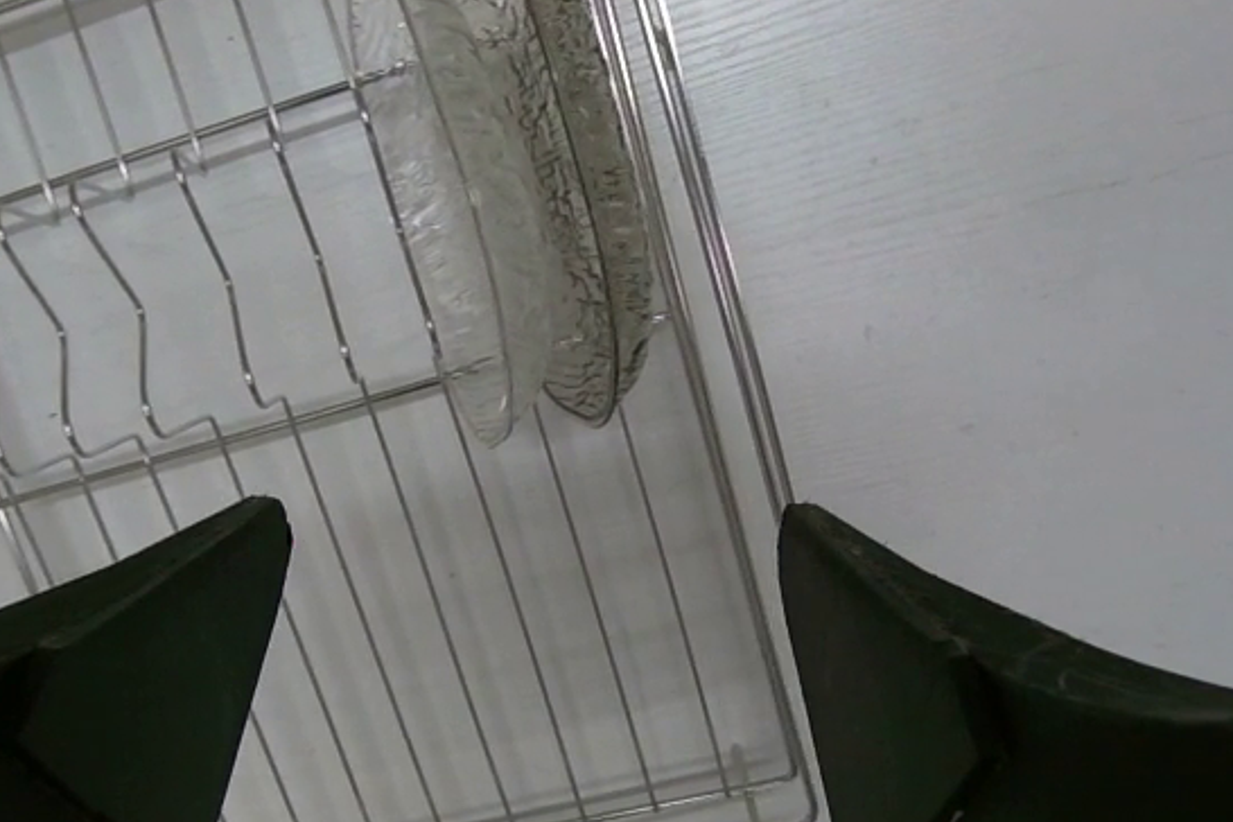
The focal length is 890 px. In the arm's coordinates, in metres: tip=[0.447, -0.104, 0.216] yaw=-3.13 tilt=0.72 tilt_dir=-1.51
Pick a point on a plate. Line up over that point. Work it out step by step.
Plate: at (457, 175)
Spot straight below the gripper: (571, 380)
Offset right in the picture: about -0.019 m
Offset up in the picture: about 0.062 m
Picture right, in the arm's axes = (cos(yaw), sin(yaw)) = (cos(-3.13), sin(-3.13)) = (-1.000, -0.012)
Picture up, in the arm's axes = (-sin(yaw), cos(yaw)) = (0.012, -1.000)
Move = offset right * picture right + offset up * picture up = -0.019 * (-1.000, -0.012) + 0.062 * (0.012, -1.000) = (0.020, -0.062) m
New position = tip + move = (0.447, -0.104) + (0.020, -0.062) = (0.467, -0.166) m
Distance to move = sqrt(0.020^2 + (-0.062)^2) = 0.065 m
Already lined up (within 0.02 m)? 0.065 >= 0.02, so no
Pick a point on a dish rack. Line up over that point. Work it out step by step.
Dish rack: at (136, 310)
Spot straight below the gripper: (571, 380)
Offset right in the picture: about -0.173 m
Offset up in the picture: about 0.027 m
Picture right, in the arm's axes = (cos(yaw), sin(yaw)) = (cos(-3.13), sin(-3.13)) = (-1.000, -0.012)
Picture up, in the arm's axes = (-sin(yaw), cos(yaw)) = (0.012, -1.000)
Move = offset right * picture right + offset up * picture up = -0.173 * (-1.000, -0.012) + 0.027 * (0.012, -1.000) = (0.173, -0.025) m
New position = tip + move = (0.447, -0.104) + (0.173, -0.025) = (0.620, -0.129) m
Distance to move = sqrt(0.173^2 + (-0.025)^2) = 0.175 m
Already lined up (within 0.02 m)? 0.175 >= 0.02, so no
